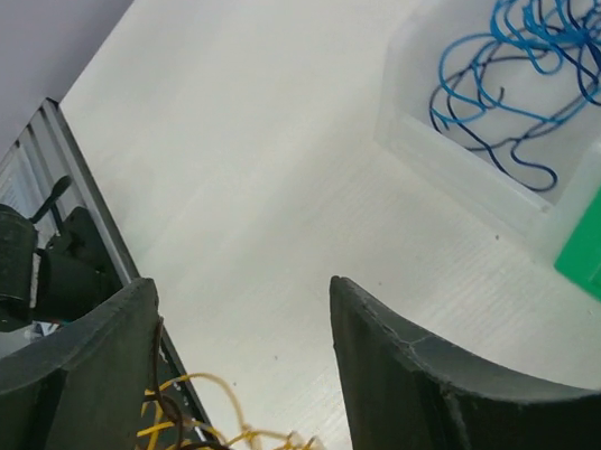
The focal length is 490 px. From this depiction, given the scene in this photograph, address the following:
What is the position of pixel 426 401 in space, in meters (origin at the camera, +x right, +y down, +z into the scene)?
(0.018, 0.025, 0.070)

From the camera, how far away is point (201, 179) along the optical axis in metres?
0.41

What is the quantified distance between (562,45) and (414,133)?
0.307 ft

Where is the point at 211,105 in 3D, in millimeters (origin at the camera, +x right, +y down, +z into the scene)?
(-81, -107, 431)

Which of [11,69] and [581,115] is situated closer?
[581,115]

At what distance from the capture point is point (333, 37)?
0.38m

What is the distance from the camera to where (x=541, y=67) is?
0.939 feet

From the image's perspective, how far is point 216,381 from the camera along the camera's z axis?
1.138ft

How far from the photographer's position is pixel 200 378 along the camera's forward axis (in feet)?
1.17

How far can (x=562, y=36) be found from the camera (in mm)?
279

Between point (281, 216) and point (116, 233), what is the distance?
7.52 inches

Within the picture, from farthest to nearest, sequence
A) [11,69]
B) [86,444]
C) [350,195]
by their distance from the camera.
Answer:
[11,69] > [350,195] > [86,444]

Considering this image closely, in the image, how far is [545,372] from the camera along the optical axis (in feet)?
0.82

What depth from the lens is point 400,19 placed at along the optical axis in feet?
1.16

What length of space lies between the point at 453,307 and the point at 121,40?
1.543ft

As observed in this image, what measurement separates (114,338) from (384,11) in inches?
13.17

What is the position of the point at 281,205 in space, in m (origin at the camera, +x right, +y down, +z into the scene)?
(-0.015, -0.014, 0.361)

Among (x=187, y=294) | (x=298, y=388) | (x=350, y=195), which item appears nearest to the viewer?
(x=298, y=388)

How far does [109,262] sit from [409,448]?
408 mm

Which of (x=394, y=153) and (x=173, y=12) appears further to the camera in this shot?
(x=173, y=12)

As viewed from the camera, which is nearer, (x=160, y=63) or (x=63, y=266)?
(x=63, y=266)

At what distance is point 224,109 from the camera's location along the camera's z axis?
0.42m

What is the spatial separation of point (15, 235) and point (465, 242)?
31.0cm
